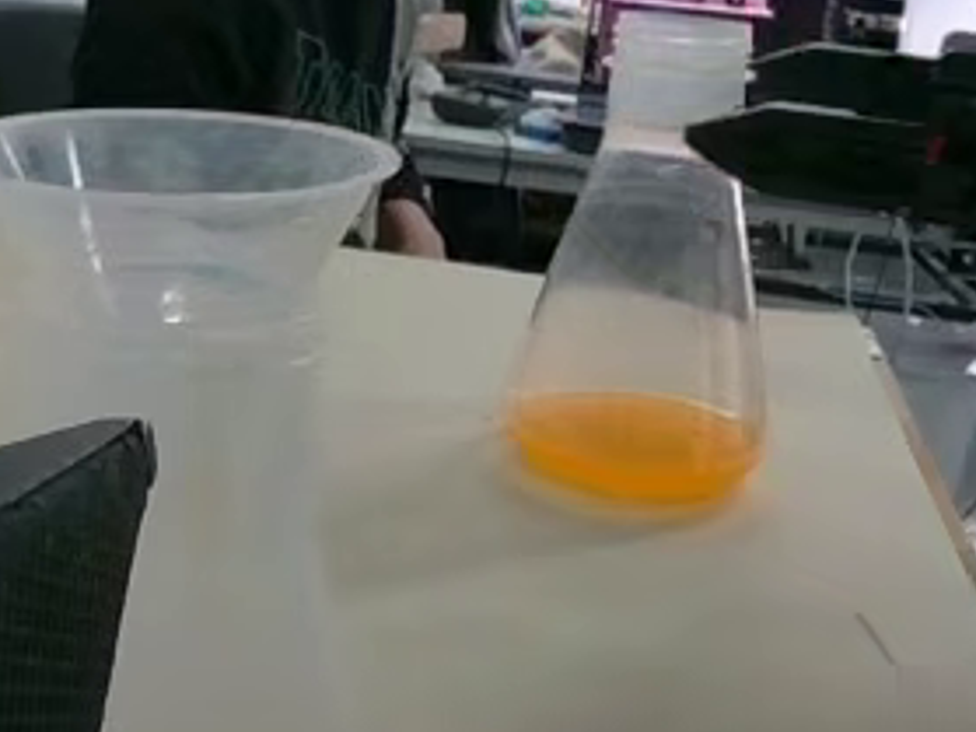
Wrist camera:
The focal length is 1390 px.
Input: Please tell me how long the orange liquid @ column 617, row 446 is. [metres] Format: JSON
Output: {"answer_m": 0.080}
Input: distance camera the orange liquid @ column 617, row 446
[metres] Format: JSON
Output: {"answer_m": 0.435}
